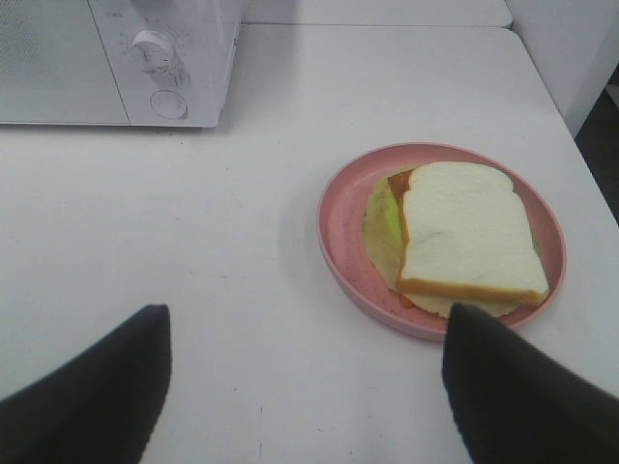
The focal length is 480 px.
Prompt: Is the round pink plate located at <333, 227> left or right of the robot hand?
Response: Right.

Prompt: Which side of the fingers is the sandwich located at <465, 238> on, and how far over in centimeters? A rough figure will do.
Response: 13 cm to the right.

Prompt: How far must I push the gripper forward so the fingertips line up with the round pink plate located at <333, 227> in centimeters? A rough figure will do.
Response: 31 cm.

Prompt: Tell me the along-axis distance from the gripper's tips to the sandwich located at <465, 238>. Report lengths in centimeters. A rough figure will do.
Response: 25 cm.

